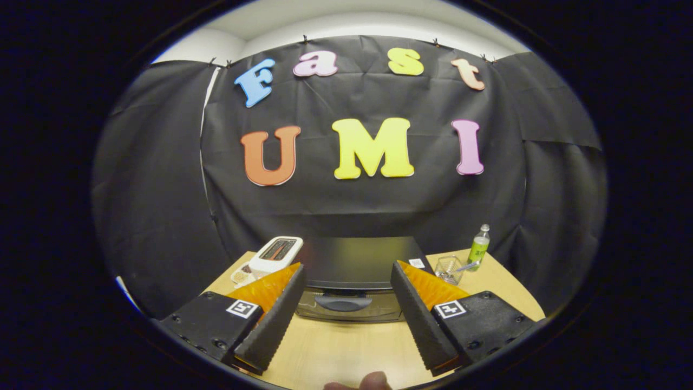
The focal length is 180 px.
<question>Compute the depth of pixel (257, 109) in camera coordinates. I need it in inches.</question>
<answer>About 27.4 inches</answer>
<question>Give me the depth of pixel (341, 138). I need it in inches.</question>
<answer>About 28.4 inches</answer>
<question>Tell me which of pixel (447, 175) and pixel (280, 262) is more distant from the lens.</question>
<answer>Pixel (447, 175)</answer>
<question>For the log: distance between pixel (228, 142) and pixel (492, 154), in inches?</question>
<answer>About 53.8 inches</answer>
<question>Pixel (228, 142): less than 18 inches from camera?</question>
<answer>No</answer>
